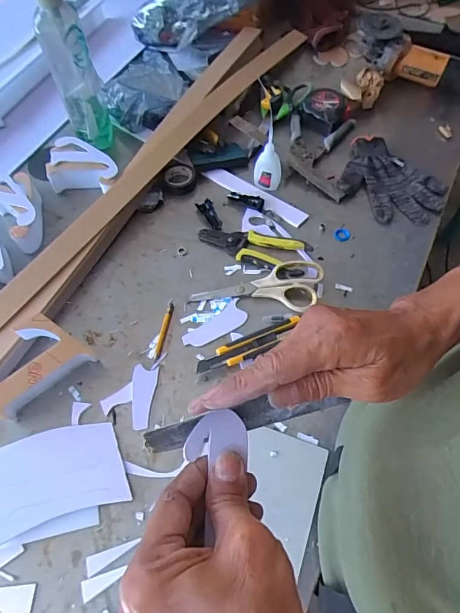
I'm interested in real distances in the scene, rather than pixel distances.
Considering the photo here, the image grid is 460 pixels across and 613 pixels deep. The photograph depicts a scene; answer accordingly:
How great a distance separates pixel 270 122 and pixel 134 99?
0.252 meters

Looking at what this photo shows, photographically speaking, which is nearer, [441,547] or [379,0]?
[441,547]

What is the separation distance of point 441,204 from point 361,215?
13.5 centimetres

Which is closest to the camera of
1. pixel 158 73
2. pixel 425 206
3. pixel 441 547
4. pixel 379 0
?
pixel 441 547

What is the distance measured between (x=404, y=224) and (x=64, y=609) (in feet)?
2.197

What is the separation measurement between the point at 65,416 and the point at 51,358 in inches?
2.97

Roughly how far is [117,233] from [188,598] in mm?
553

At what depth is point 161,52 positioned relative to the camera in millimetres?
899

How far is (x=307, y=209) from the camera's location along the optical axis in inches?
26.46

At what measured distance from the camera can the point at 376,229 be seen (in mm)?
649

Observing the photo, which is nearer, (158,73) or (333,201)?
(333,201)

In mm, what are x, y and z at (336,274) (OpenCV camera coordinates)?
(158, -47, 601)

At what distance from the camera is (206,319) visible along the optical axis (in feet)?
1.870

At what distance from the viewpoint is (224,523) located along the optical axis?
21.6cm

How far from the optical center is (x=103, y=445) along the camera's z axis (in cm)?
48.0

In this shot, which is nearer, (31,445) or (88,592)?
(88,592)

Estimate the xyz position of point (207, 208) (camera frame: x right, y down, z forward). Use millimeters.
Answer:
(-36, -162, 669)

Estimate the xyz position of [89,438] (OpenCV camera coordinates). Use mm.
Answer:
(-168, 158, 485)

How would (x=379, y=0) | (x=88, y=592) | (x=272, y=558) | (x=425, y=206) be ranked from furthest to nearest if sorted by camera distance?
1. (x=379, y=0)
2. (x=425, y=206)
3. (x=88, y=592)
4. (x=272, y=558)

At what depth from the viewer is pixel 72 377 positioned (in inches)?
20.91

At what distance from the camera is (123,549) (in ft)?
1.406

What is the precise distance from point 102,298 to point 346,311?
41.9 centimetres

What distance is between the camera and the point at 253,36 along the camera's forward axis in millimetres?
840
